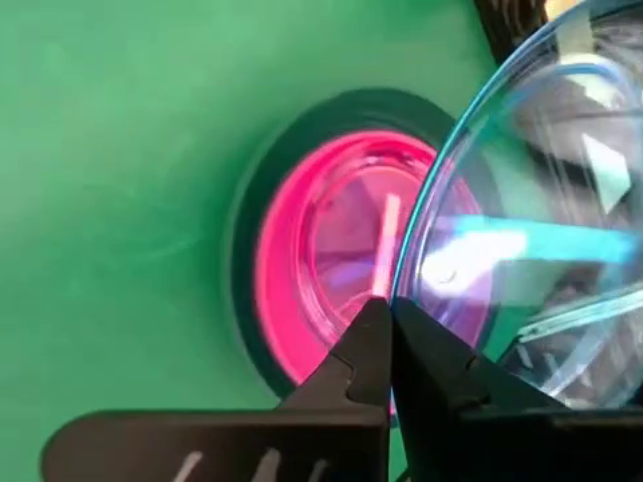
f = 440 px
Query: Estimate the distance between the camera and the opaque pink plate @ [290, 273]. Report lengths in metres. Format: JSON
Result: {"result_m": 0.272}
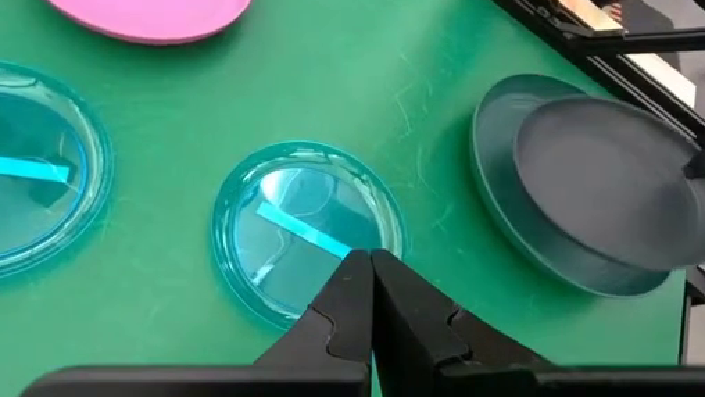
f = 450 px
Query: Estimate the distance between the camera and the spot at [666, 271]. Report lengths in metres. Format: JSON
Result: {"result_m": 0.421}
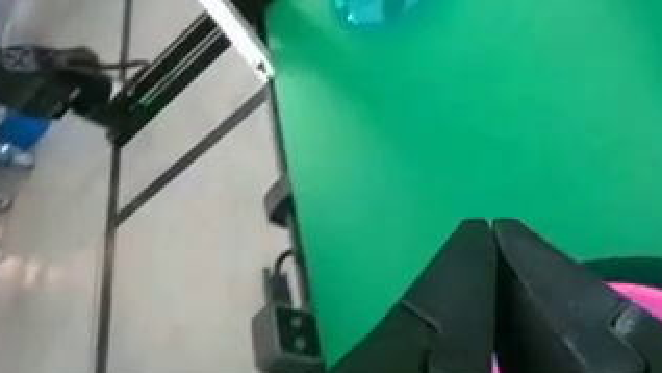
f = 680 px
Query: Estimate the distance between the camera and the spot at [19, 155]. Report lengths in metres. Format: JSON
Result: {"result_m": 3.728}
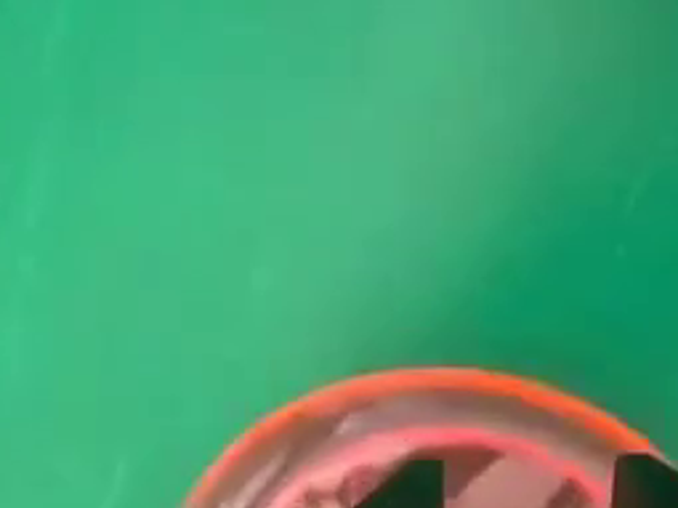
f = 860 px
Query: Estimate the distance between the camera and the spot at [224, 190]. Report lengths in metres. Format: JSON
Result: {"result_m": 0.224}
